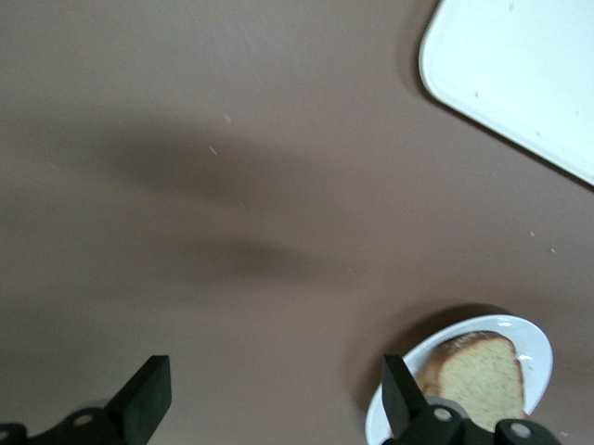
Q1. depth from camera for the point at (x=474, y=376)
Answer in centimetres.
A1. 35.0 cm

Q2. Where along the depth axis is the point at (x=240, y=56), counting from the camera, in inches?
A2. 9.1 in

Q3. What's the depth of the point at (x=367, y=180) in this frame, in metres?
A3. 0.287 m

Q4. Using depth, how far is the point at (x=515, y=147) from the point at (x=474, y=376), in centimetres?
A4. 22.0 cm

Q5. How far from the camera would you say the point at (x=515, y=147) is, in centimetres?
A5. 31.0 cm

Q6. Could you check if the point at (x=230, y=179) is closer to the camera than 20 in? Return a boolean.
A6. True

